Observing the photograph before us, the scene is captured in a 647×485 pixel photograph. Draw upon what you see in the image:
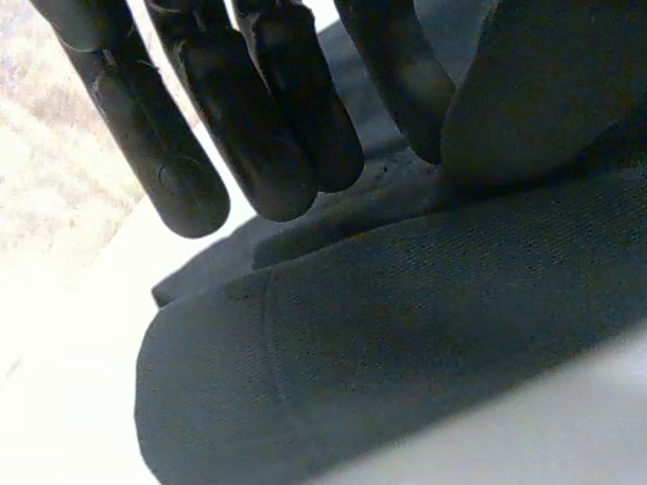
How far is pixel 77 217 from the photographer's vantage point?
0.51m

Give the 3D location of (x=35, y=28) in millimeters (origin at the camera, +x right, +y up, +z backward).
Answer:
(-253, 189, -497)

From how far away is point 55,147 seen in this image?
0.50 m

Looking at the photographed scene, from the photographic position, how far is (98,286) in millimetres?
465

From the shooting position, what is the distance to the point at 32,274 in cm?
48.6

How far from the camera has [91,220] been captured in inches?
20.35

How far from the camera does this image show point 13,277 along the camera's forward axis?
0.48 m

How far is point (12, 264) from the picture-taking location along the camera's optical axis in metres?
0.48

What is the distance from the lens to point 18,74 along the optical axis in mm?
488

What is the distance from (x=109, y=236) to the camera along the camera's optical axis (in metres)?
0.52
